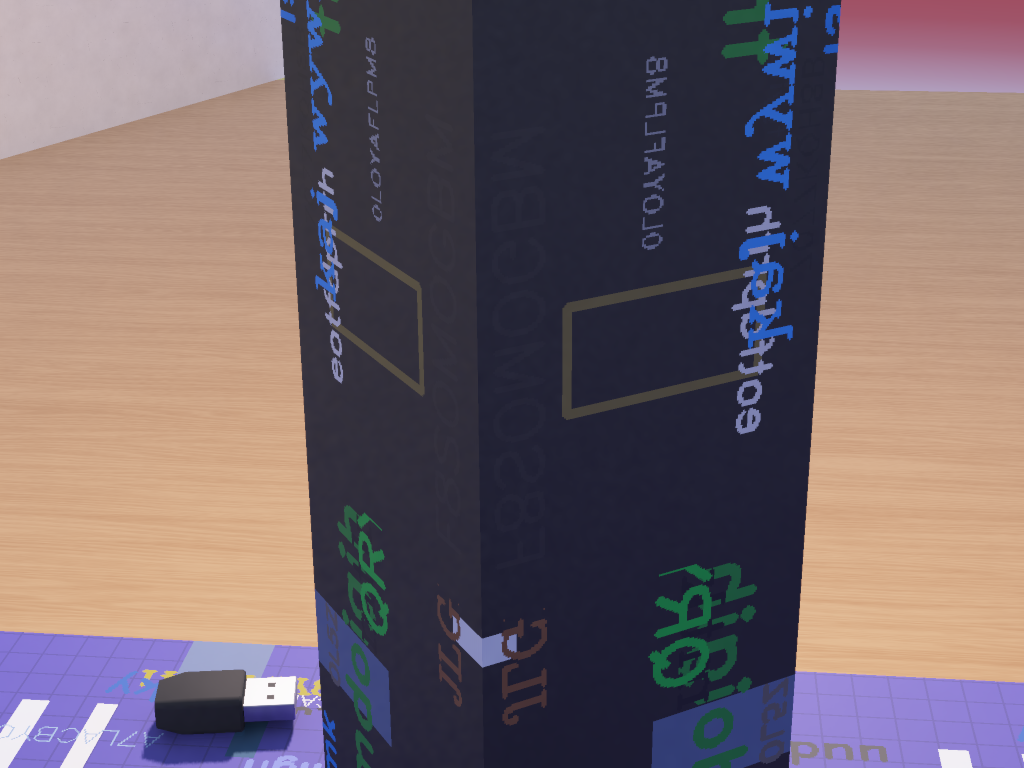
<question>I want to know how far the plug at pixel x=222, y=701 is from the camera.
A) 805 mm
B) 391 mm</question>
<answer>B</answer>
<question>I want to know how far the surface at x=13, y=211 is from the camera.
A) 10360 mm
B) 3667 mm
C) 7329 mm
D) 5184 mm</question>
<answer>B</answer>
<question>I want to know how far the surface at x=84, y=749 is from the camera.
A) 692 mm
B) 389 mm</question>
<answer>B</answer>
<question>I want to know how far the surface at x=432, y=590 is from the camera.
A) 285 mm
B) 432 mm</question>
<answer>A</answer>
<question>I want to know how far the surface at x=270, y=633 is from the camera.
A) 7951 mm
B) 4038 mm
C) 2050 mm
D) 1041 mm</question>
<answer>C</answer>
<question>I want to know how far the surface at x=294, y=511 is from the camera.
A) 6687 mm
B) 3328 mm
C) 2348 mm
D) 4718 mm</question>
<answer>C</answer>
